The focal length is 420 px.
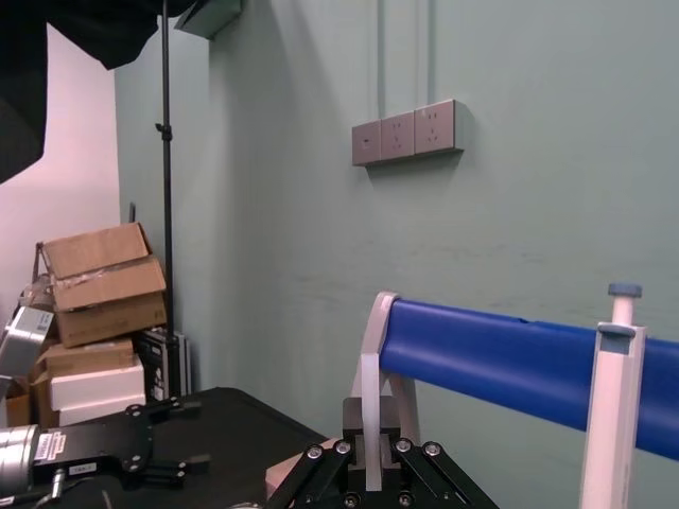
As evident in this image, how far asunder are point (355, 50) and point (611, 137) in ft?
1.94

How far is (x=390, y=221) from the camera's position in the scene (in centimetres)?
90.1

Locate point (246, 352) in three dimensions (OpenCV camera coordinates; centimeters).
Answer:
(-32.6, 30.7, 140.2)

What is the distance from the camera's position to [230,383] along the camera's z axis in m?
1.50

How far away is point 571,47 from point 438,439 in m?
0.73

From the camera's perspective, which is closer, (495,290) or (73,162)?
(495,290)

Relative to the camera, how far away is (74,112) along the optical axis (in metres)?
2.28

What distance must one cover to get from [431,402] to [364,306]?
0.844 feet

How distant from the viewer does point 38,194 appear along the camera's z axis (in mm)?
2199

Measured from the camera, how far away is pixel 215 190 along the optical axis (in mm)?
1505

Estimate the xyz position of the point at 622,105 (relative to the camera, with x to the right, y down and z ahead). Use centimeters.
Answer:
(38.9, -21.8, 57.9)

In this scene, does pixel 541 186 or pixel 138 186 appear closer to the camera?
pixel 541 186

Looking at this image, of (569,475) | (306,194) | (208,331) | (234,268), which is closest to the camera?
(569,475)

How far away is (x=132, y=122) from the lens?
2.21 m

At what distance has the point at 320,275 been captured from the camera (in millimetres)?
1088

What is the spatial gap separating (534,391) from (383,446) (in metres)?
0.20

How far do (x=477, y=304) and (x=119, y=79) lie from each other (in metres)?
2.45

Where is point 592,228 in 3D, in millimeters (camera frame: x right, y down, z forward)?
(369, -49, 615)

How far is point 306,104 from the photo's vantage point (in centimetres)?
109.6

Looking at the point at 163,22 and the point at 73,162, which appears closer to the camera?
the point at 163,22

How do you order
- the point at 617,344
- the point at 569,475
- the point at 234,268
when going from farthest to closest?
the point at 234,268 → the point at 569,475 → the point at 617,344

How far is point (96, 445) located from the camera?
0.39 metres

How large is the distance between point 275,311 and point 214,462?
2.220 ft
